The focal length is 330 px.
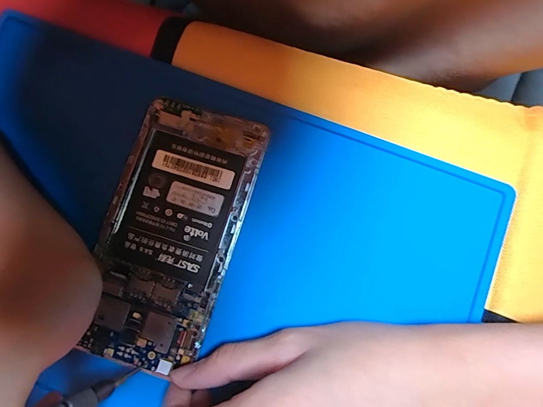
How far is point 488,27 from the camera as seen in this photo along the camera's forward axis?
0.697 ft

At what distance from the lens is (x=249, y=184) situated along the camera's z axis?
0.598 ft

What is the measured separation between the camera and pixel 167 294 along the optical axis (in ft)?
0.55

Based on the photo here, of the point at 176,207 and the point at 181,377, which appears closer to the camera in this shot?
the point at 181,377

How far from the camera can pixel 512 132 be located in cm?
19.6

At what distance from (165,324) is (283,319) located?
6.0 cm

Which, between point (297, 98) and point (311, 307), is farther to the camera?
point (297, 98)

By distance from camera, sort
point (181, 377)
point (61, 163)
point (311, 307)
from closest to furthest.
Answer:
point (181, 377) < point (311, 307) < point (61, 163)

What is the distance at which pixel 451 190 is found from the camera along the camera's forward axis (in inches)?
7.54

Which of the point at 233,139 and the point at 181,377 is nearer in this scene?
the point at 181,377

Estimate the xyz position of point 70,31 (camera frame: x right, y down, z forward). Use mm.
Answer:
(-128, -110, 215)

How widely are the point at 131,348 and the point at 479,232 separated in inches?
7.55

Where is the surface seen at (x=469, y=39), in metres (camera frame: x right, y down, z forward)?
(0.131, -0.109, 0.224)

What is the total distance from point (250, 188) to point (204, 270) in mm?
50

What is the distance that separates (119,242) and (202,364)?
7.7 cm

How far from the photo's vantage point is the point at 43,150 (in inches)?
7.84

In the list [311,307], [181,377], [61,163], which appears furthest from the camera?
[61,163]

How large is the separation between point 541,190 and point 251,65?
18.1cm

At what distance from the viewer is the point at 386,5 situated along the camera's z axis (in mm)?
232

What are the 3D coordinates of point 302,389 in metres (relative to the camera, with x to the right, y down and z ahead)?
(0.011, 0.068, 0.120)

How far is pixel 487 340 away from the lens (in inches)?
5.42

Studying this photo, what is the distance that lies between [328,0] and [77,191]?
218 millimetres

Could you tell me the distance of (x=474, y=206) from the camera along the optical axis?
0.609 ft
